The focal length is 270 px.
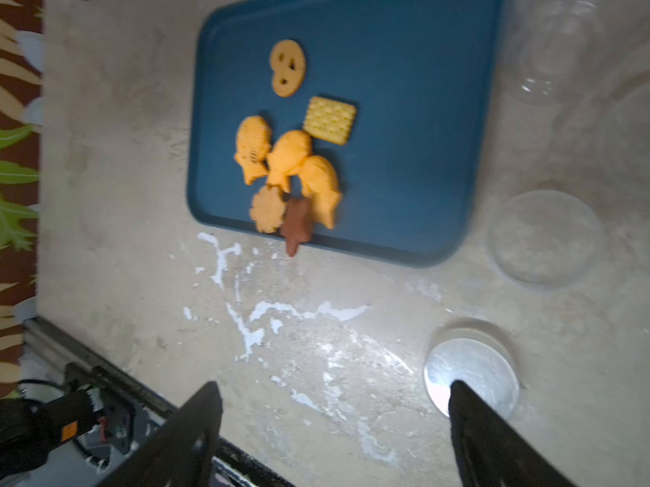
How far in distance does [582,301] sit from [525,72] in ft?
0.498

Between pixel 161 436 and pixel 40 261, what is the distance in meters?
0.716

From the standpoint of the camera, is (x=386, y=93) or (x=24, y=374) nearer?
(x=386, y=93)

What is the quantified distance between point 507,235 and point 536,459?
165 millimetres

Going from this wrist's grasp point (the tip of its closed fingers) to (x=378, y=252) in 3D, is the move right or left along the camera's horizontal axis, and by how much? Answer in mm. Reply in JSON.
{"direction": "right", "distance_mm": 43}

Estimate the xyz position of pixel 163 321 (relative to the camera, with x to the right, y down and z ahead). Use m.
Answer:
(-0.223, 0.101, 0.386)

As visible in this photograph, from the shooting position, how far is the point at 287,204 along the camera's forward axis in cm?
26.0

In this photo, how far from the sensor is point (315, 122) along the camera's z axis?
25.0cm

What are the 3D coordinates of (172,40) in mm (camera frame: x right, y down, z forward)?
(-197, -244, 357)

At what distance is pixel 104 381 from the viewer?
45.8cm

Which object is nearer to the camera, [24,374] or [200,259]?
[200,259]

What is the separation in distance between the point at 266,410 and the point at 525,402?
0.247m

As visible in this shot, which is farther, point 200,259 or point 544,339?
point 200,259

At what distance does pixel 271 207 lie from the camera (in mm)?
271

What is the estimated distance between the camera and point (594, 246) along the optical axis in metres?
0.174

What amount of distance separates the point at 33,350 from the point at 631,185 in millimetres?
925

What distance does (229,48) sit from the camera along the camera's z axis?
30.7 cm

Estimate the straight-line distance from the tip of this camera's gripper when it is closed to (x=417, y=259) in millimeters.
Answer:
145

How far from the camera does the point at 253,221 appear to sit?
0.984ft

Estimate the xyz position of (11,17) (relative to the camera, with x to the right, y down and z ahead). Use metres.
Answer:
(-0.585, -0.394, 0.527)

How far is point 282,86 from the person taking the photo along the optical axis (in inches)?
10.59

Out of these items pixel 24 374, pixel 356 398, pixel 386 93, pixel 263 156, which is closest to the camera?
pixel 386 93

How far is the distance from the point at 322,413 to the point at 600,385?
0.220 m

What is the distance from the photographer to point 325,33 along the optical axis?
253mm

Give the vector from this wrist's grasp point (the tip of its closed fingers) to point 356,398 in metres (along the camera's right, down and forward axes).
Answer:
(0.027, 0.085, 0.160)

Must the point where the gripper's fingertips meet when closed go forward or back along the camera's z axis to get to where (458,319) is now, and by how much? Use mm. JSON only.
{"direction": "forward", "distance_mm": 117}

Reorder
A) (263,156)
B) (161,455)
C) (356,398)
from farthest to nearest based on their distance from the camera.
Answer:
(263,156), (356,398), (161,455)
